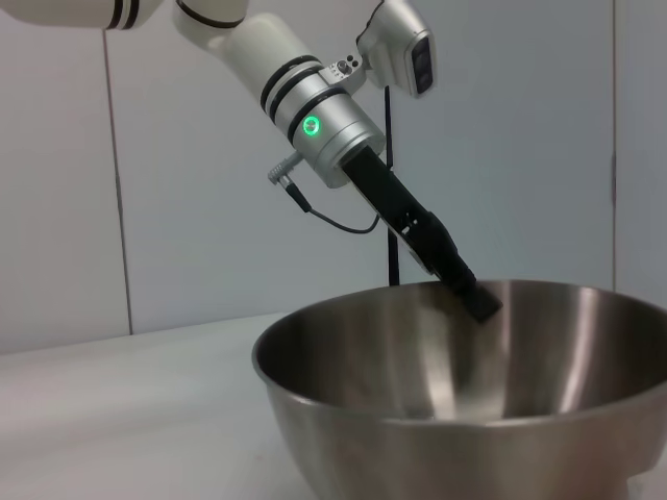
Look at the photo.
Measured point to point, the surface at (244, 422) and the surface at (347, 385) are 13 cm apart.
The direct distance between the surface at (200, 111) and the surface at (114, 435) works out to 48 cm.
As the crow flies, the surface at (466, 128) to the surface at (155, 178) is 41 cm.
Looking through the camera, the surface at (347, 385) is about 44 cm away.
